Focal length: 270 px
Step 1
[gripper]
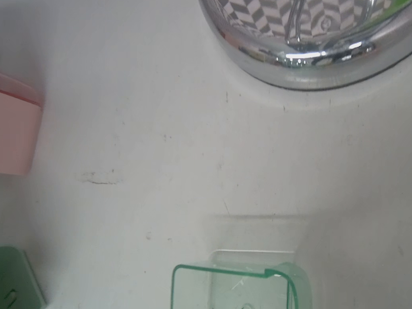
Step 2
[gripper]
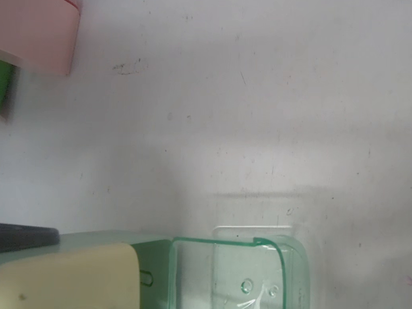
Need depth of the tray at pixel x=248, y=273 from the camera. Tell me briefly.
Somewhere near 13.0 cm.

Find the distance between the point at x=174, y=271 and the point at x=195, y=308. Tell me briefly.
2.3 cm

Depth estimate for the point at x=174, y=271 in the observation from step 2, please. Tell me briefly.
Maybe 15.6 cm.

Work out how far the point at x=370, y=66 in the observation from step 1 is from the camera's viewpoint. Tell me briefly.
It's 11.9 cm away.

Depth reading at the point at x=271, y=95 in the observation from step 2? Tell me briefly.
Around 13.9 cm.

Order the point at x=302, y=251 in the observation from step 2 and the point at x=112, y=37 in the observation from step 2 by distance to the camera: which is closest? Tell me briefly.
It's the point at x=302, y=251 in the observation from step 2.

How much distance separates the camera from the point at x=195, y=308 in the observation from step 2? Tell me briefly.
I'd estimate 14.6 cm.

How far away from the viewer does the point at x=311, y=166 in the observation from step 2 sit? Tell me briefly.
Depth: 12.0 cm.

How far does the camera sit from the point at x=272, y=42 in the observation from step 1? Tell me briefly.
About 13.9 cm from the camera.

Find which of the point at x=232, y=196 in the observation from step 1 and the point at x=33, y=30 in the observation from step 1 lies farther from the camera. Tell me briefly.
The point at x=33, y=30 in the observation from step 1, by depth.

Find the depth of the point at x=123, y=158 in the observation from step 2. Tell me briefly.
19.7 cm from the camera.

